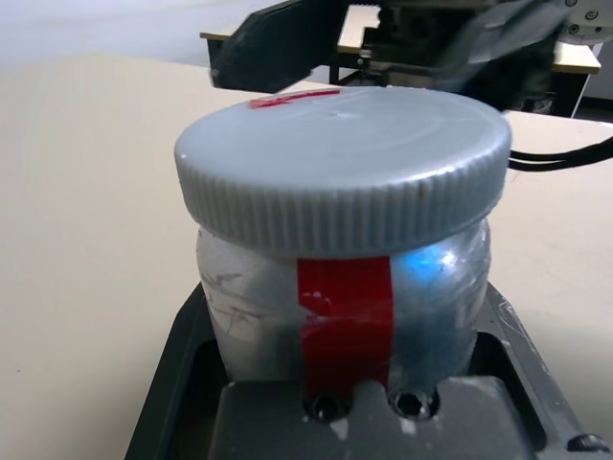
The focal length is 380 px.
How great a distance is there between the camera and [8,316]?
8.95 inches

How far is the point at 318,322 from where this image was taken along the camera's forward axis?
2.55 inches

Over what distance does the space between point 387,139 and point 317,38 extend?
0.397 feet

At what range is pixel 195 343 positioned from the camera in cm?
8.1

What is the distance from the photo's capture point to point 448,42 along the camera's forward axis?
0.157 m

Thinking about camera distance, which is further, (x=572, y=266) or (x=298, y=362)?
(x=572, y=266)

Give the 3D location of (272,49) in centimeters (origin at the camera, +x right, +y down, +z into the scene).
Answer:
(-1.4, -7.5, 15.5)

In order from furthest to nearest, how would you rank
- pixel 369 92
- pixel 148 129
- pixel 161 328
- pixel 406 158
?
pixel 148 129, pixel 161 328, pixel 369 92, pixel 406 158

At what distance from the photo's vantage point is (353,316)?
6.4cm

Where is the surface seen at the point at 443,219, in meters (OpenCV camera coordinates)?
(0.022, -0.002, 0.060)

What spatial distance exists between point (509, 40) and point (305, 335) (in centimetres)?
14.5

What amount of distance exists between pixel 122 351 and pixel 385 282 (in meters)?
0.199

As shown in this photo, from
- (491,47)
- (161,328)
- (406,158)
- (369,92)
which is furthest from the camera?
(161,328)

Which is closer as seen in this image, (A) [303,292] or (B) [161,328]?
(A) [303,292]

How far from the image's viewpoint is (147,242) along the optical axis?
11.42 inches

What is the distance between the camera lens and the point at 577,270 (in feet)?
0.945

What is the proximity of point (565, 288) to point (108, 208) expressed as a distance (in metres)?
0.368

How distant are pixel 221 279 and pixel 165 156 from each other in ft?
1.233

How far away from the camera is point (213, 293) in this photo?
0.074 m

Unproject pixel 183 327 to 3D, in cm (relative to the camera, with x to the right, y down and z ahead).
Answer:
(-2.8, 2.2, 8.5)

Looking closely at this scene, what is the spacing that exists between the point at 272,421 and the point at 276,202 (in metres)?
0.034

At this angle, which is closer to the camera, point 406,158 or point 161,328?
point 406,158

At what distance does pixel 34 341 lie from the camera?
0.703 feet
